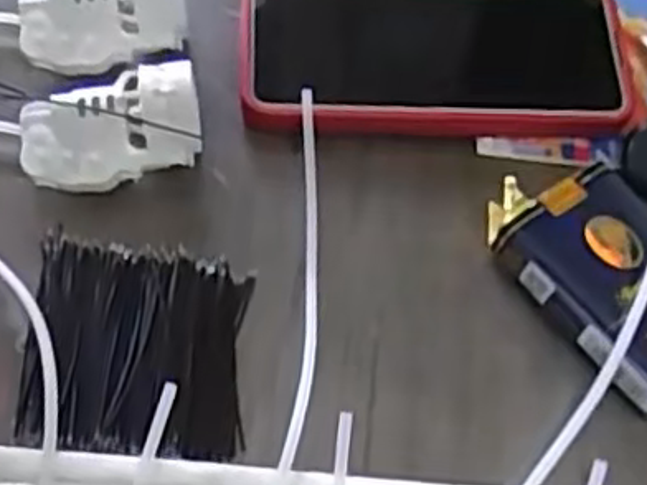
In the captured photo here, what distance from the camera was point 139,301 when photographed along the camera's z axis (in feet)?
1.192

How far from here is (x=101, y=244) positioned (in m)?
0.374

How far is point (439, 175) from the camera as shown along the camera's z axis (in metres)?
0.415

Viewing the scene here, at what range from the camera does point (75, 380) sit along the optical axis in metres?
0.344

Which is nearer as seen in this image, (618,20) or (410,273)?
(410,273)

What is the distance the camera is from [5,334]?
1.184 ft

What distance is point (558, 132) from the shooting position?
422mm

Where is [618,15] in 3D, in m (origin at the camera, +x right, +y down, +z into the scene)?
(0.129, -0.100, 0.459)

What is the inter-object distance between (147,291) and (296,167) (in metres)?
0.085

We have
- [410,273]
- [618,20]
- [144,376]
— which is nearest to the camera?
[144,376]

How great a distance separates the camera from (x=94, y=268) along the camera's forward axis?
37.0 centimetres

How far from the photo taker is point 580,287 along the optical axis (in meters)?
0.371

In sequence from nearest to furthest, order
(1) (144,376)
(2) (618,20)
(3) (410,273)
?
(1) (144,376) < (3) (410,273) < (2) (618,20)

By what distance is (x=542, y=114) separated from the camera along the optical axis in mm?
417

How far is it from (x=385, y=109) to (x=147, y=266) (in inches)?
4.54

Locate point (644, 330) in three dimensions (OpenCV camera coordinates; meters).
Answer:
(0.111, 0.031, 0.358)

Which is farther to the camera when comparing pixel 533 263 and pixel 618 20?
pixel 618 20

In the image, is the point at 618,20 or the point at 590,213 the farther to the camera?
the point at 618,20

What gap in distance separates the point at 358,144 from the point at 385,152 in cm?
1.1

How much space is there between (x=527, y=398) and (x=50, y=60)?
0.754ft

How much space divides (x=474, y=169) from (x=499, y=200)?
2.6 centimetres

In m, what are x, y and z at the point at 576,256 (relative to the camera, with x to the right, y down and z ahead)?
(0.093, 0.005, 0.379)
